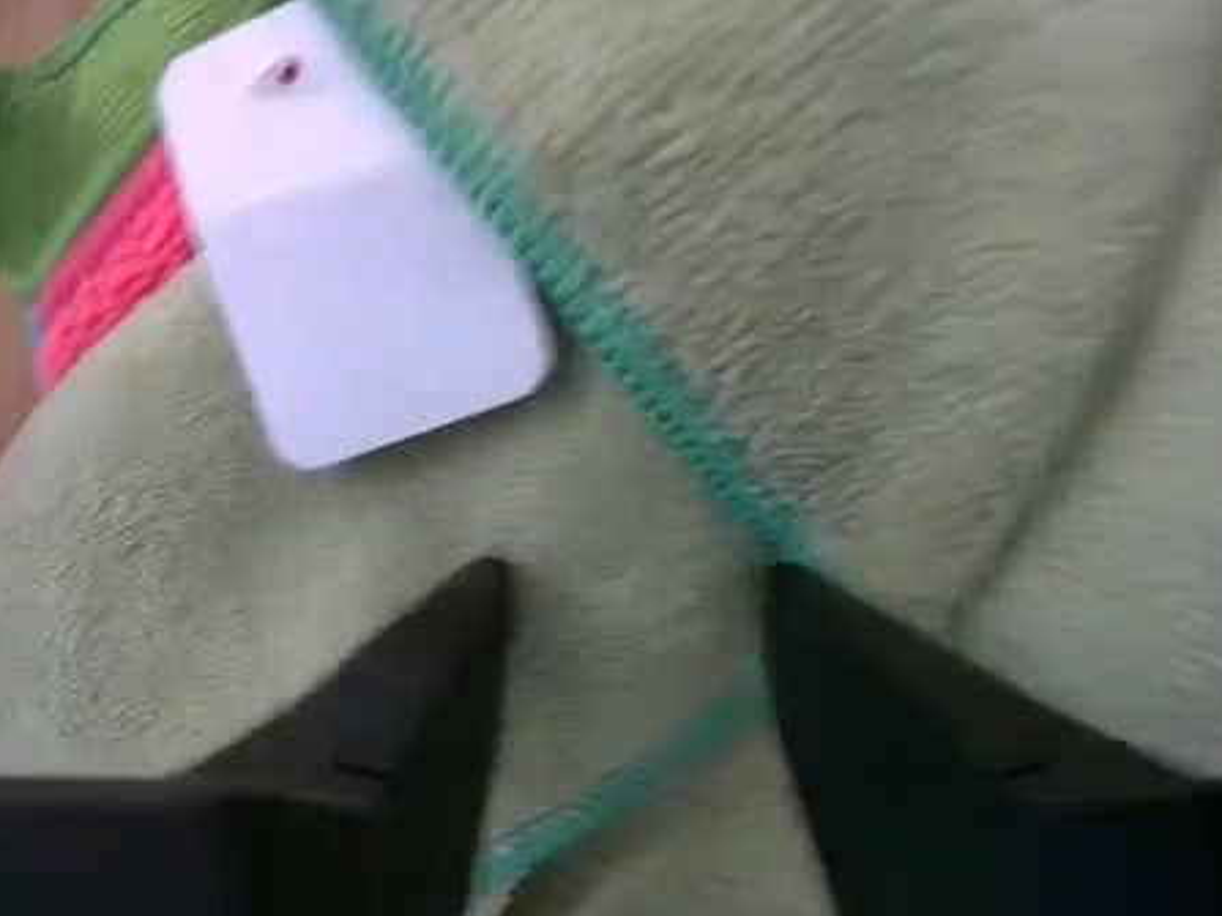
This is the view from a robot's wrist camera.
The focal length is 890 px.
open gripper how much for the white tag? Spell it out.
Three centimetres
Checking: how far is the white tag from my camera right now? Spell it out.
Ten centimetres
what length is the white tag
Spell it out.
Five centimetres
